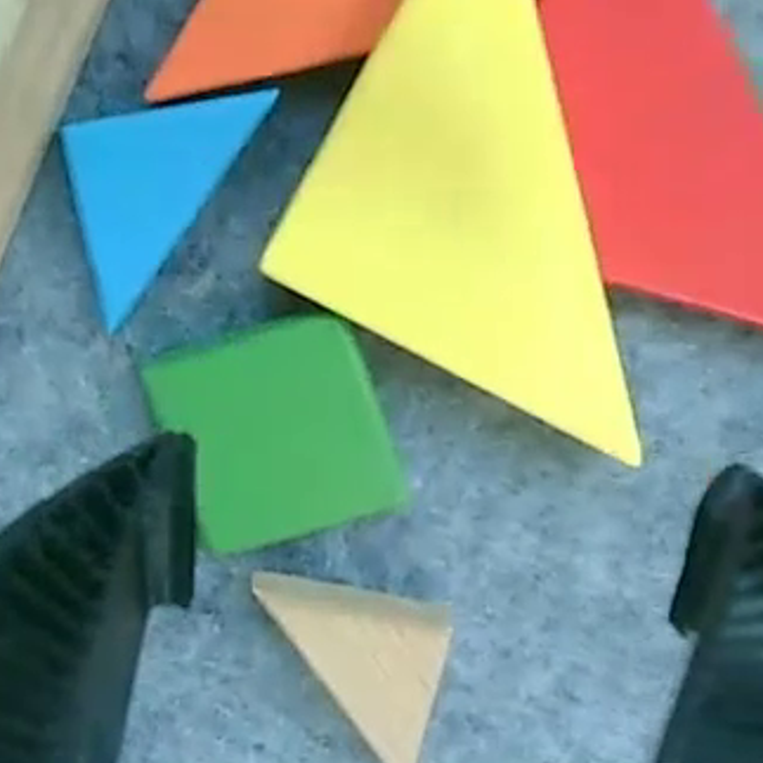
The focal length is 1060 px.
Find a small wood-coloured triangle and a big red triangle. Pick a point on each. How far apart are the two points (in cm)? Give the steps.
Small wood-coloured triangle: at (374, 655), depth ≈ 18.0 cm
Big red triangle: at (683, 150), depth ≈ 16.4 cm
Gap across the image ≈ 9.5 cm
Depth gap = 18.0 − 16.4 = 1.6 cm
Distance = √(gap across the image² + depth gap²) = √(9.5² + 1.6²) = 9.6 cm
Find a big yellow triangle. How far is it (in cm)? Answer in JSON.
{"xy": [471, 194], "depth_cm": 15.9}
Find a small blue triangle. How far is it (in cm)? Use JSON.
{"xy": [152, 183], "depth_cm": 16.5}
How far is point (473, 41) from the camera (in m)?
0.154
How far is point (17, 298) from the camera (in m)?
0.176
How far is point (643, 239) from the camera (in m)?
0.166
